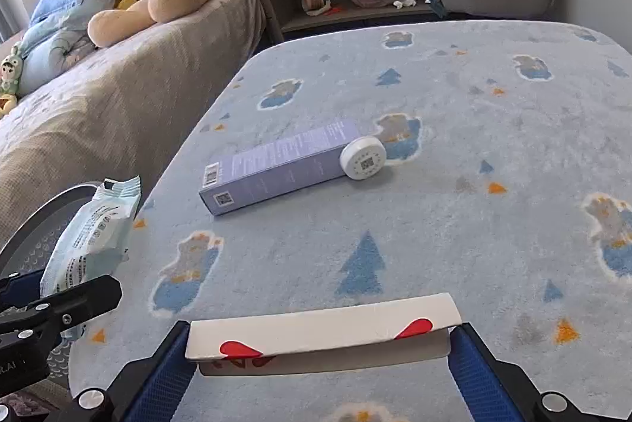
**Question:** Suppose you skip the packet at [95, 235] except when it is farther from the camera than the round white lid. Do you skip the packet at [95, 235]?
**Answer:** yes

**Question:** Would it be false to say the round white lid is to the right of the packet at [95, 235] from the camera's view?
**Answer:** no

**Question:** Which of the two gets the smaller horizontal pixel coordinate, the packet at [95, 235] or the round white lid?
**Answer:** the packet

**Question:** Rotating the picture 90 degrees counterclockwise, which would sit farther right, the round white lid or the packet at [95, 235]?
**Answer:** the packet

